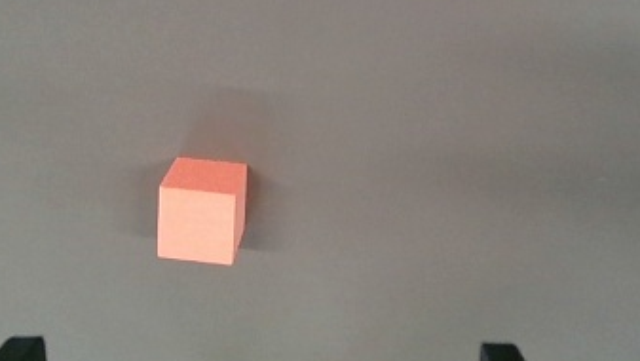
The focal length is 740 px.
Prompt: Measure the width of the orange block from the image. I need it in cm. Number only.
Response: 6.8

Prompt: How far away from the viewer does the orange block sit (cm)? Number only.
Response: 56.7

